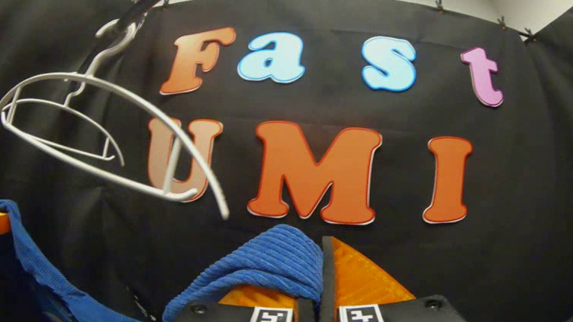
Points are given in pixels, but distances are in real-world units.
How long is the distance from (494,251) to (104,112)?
1736mm

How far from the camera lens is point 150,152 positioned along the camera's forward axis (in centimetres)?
86.0

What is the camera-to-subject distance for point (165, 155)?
0.847 m

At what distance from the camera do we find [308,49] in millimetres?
882

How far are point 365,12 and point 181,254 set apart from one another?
1.414 metres

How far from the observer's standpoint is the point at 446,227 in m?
0.650

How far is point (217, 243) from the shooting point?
76.8cm

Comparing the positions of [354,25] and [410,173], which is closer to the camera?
[410,173]

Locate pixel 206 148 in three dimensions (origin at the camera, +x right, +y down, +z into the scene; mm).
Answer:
(-279, -44, 819)

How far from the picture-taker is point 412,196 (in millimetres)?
689

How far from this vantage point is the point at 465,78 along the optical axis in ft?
2.517

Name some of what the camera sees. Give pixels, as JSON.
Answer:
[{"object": "hangers", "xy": [88, 135]}]

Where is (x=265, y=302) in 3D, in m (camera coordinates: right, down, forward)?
(-0.010, 0.066, 0.084)

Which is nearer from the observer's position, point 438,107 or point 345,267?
point 345,267

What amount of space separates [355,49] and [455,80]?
1.476 ft

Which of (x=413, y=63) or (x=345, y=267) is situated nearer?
(x=345, y=267)

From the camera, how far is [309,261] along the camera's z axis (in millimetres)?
107

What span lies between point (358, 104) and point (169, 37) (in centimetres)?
101.7
